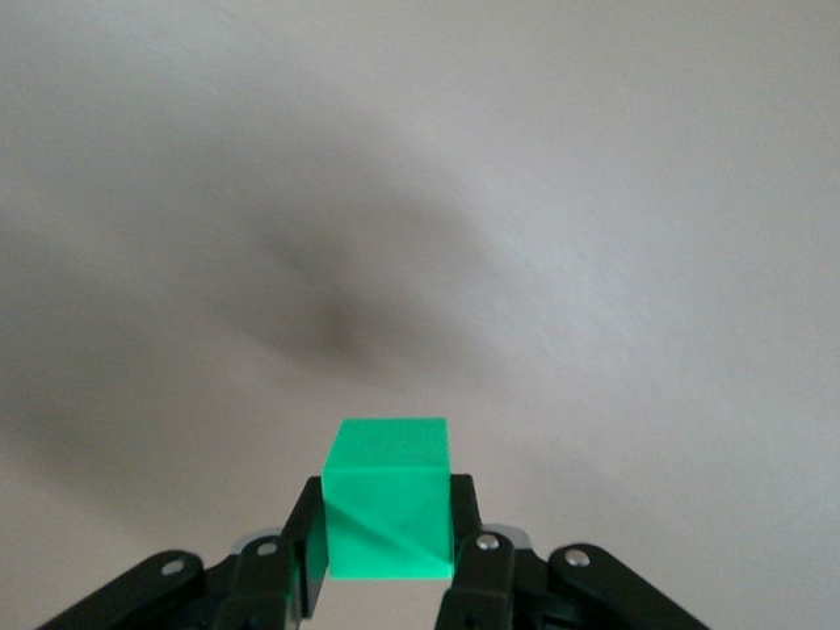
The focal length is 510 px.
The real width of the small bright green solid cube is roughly three centimetres.
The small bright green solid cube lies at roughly thirteen centimetres from the camera.
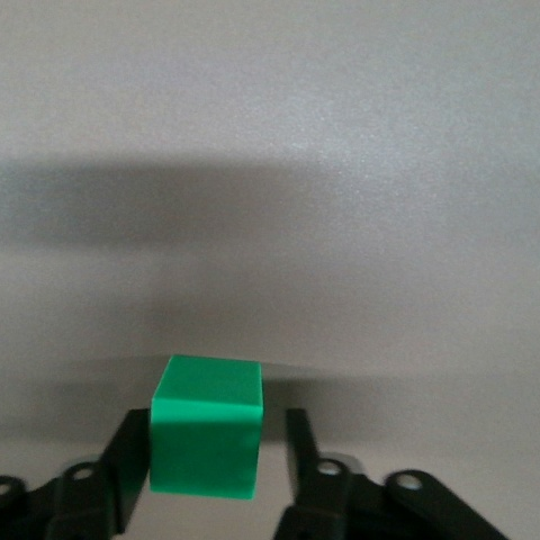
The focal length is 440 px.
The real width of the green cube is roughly three centimetres.
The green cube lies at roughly thirteen centimetres from the camera.
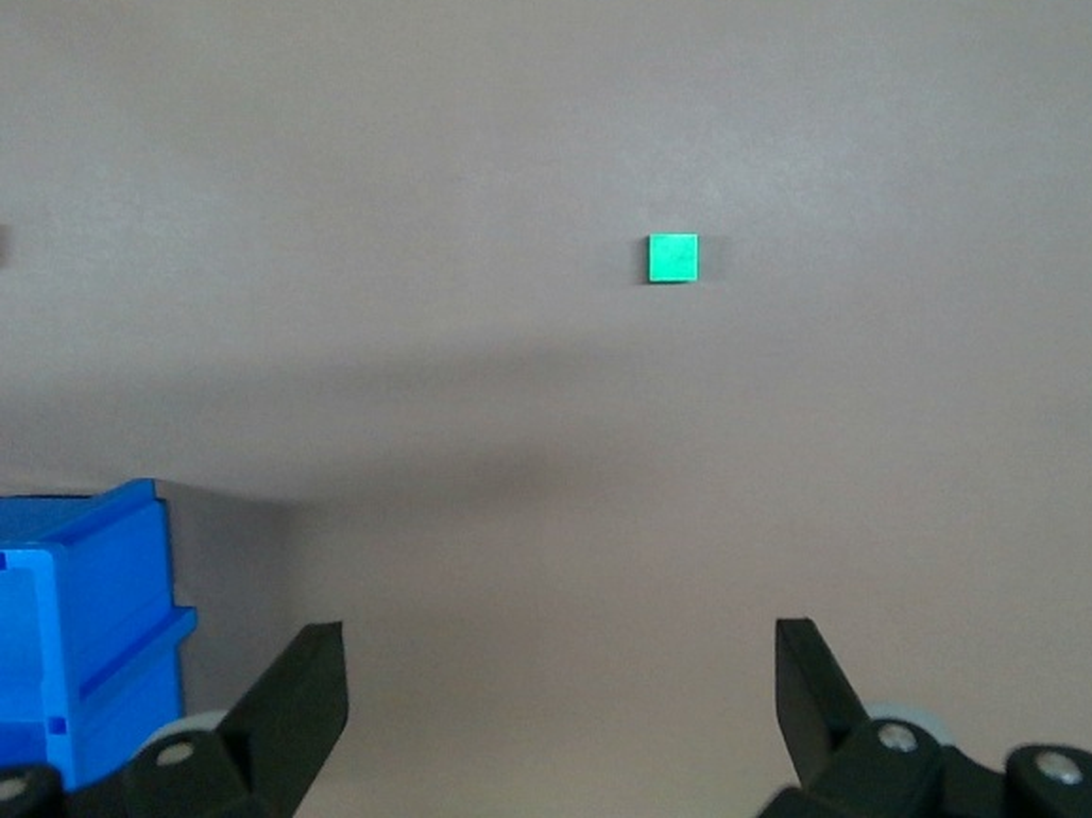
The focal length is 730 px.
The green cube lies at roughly fifty-five centimetres from the camera.
